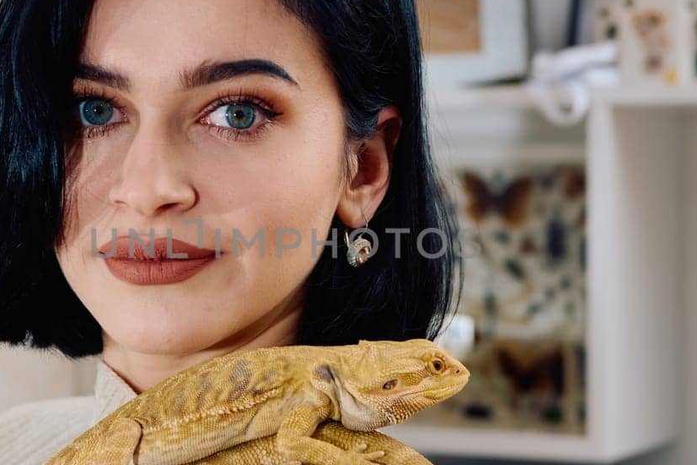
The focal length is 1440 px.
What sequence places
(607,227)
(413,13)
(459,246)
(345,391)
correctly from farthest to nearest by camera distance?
(607,227) > (459,246) > (413,13) > (345,391)

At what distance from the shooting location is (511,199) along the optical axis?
80.7 inches

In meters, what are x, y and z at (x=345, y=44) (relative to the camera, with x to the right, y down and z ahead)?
(0.00, -0.10, 0.77)

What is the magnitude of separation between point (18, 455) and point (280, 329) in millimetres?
241

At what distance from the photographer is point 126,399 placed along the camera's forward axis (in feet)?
2.60

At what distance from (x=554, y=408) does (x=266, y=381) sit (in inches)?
55.3

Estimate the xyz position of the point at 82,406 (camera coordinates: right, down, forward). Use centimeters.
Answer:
(-19, 12, 99)

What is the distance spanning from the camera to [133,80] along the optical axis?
0.73 metres

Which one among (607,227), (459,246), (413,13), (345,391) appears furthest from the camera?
(607,227)

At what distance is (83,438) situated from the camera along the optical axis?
68 centimetres

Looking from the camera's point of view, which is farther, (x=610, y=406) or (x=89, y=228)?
(x=610, y=406)

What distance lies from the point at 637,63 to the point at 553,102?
0.41 ft

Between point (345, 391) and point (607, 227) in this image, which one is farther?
point (607, 227)

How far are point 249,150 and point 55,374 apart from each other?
1485mm

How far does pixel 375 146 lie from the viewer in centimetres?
84

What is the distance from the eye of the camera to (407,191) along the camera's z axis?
855 millimetres

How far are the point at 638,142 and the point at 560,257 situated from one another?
198 millimetres

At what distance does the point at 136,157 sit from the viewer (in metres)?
0.72

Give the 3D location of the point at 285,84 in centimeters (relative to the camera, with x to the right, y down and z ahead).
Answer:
(-3, -8, 75)

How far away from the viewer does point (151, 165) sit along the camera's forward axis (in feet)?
2.33

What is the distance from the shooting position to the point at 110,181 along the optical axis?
748mm

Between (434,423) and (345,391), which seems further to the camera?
(434,423)
